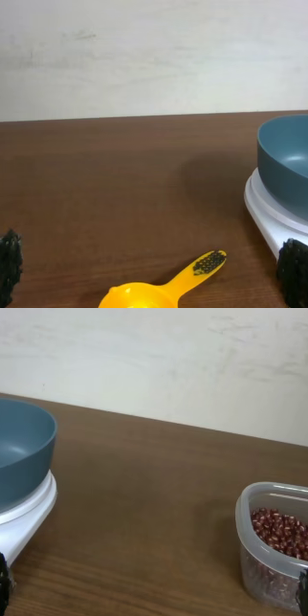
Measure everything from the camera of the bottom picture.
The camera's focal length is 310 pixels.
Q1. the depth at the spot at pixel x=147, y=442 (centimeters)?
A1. 54.5 cm.

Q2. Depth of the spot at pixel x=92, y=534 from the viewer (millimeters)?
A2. 341 mm.

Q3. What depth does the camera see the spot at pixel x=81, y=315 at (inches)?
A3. 22.2 in.

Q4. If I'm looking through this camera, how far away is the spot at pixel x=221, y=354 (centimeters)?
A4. 55.1 cm.

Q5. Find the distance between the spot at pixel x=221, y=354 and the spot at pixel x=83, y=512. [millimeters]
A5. 371 mm.

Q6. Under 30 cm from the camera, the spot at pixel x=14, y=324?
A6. No.

